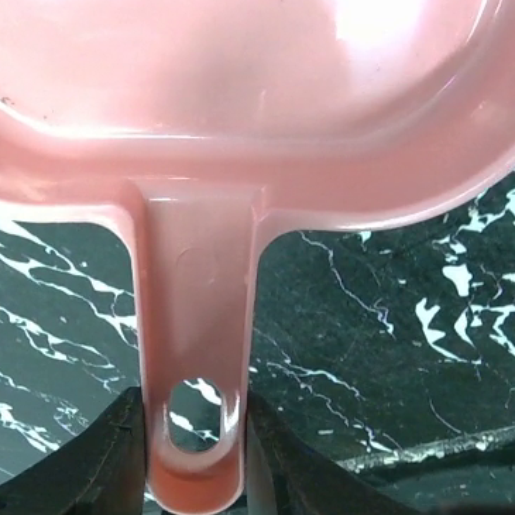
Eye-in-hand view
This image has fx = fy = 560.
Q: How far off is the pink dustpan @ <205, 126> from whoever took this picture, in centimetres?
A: 12.0 centimetres
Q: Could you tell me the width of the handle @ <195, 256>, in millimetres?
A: 24 millimetres
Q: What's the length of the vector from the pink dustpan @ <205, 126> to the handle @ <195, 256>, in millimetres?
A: 31 millimetres
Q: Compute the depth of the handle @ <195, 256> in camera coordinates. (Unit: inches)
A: 4.4 inches
